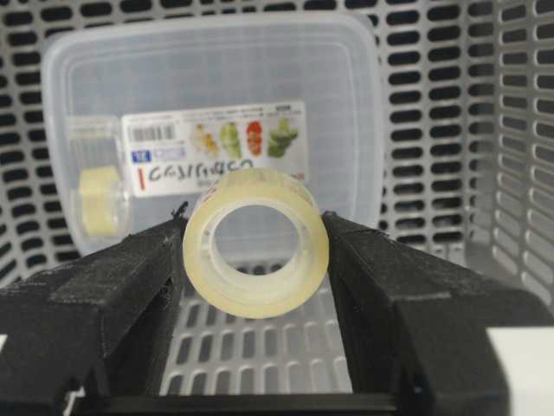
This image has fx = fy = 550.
1. Please determine how far apart the cellophane tape near (255,242) and the surface at (132,155) are. I need it in cm. Digits only.
9.8
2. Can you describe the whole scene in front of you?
You are looking down into a grey plastic basket with slotted holes in its bottom and sides. A translucent plastic container with a printed label showing colourful vegetables lies in it. In front of that, a pale yellowish ring is between your two dark gripper fingers.
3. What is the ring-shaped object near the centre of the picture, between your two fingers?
It looks like a roll of pale yellowish tape.
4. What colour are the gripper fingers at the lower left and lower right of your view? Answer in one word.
Black
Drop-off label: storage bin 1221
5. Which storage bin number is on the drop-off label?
The label says storage bin 1221.
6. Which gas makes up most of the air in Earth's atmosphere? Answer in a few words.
Nitrogen gas
7. How far away from the viewer does the surface at (103,48) sit, in cm? Digits only.
33.6
